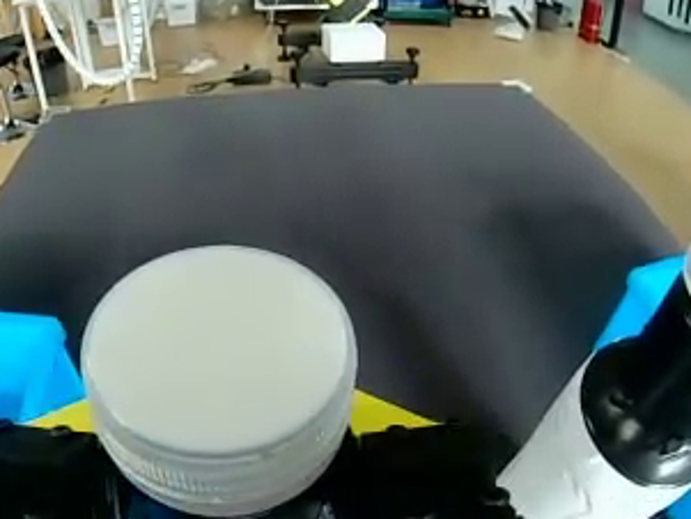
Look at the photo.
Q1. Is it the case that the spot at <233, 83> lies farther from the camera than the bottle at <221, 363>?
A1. Yes

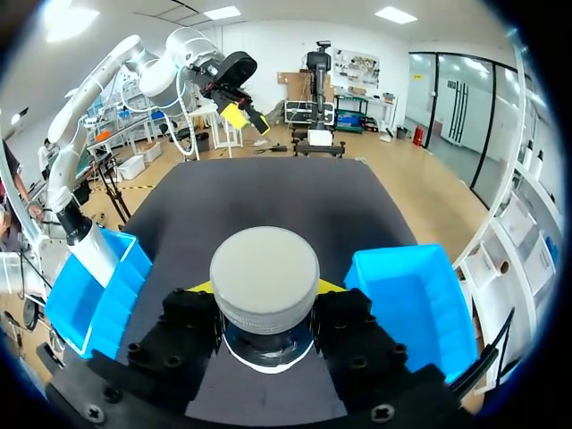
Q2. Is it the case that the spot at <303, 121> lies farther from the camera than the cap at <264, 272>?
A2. Yes

